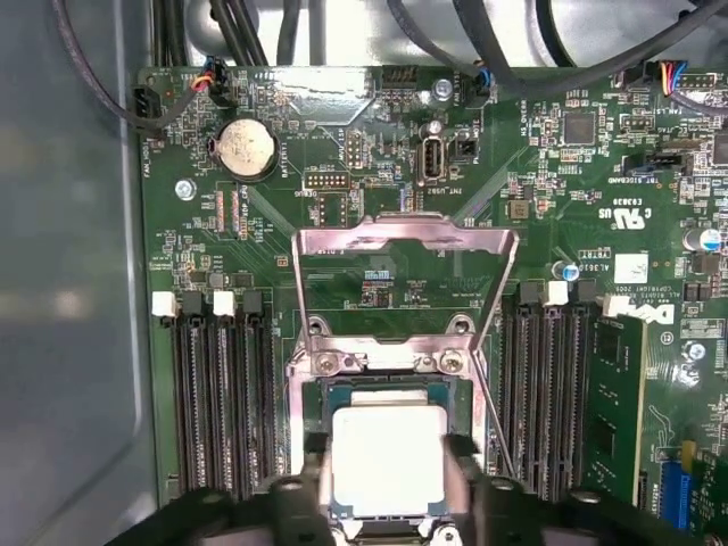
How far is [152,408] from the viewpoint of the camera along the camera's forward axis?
173 millimetres

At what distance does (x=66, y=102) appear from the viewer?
0.418 feet

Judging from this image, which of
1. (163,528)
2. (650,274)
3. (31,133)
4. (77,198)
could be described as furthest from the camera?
(650,274)

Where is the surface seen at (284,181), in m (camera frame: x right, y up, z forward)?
(-0.030, 0.036, 0.168)

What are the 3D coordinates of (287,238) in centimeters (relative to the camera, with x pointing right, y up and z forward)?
(-2.9, 1.5, 16.9)

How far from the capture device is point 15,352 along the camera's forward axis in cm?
10.7

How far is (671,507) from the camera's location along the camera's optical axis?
0.589ft

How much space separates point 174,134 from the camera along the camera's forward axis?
16.5 centimetres

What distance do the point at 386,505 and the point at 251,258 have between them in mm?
108

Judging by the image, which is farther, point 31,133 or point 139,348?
point 139,348

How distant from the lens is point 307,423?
0.574 feet

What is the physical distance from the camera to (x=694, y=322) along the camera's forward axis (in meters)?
0.178

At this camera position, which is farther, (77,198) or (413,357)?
(413,357)

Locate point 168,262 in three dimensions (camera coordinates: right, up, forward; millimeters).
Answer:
(-74, 6, 170)

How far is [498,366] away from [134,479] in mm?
143

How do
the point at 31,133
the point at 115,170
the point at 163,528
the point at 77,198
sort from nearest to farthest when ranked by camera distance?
the point at 163,528 < the point at 31,133 < the point at 77,198 < the point at 115,170

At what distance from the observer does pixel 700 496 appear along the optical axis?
0.550ft

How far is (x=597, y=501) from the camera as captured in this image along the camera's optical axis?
3.78 inches

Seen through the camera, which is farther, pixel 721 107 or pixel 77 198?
pixel 721 107

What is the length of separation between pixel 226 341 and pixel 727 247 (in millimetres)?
199

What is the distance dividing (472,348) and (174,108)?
0.138 meters

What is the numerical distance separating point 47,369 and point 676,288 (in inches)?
8.54

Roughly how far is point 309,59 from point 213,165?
0.191ft
